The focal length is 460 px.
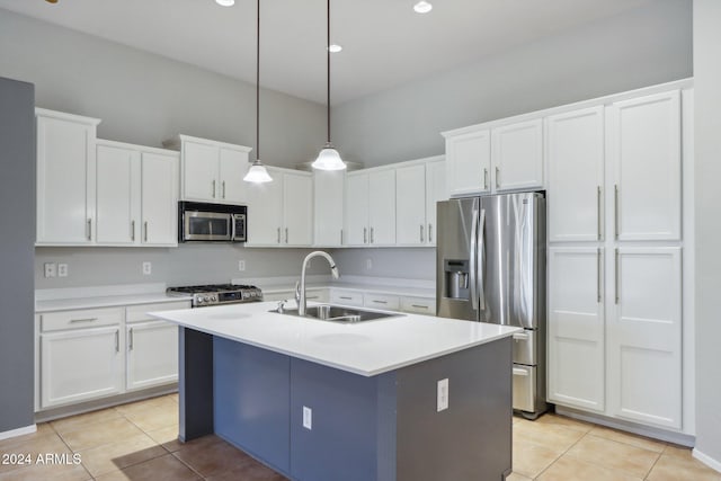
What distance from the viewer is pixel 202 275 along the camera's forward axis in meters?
4.66

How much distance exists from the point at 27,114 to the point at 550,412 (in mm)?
4353

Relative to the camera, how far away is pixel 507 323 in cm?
343

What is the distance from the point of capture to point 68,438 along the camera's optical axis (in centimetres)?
305

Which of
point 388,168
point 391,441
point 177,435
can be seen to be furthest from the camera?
point 388,168

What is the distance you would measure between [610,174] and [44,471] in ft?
13.1

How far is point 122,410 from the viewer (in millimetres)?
3598

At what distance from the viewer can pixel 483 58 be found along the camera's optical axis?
4.45 meters

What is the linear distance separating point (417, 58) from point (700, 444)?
3.73 m

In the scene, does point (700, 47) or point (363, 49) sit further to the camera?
point (363, 49)

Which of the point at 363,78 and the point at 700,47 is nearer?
the point at 700,47

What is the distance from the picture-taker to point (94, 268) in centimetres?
395

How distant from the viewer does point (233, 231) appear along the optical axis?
455cm

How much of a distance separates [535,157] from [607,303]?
1183 millimetres

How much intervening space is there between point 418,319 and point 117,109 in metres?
3.33

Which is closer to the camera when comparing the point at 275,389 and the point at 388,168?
the point at 275,389

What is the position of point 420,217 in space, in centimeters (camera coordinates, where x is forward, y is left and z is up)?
(450, -59, 22)

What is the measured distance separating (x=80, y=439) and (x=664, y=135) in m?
4.31

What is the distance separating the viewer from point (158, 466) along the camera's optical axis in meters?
2.67

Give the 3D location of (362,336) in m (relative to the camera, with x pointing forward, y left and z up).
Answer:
(2.20, -0.01, -0.46)

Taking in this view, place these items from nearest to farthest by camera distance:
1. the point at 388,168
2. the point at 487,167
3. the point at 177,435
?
the point at 177,435 < the point at 487,167 < the point at 388,168

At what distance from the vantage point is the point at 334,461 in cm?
215

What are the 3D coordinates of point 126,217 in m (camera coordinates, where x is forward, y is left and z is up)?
(3.86, 1.98, 0.19)
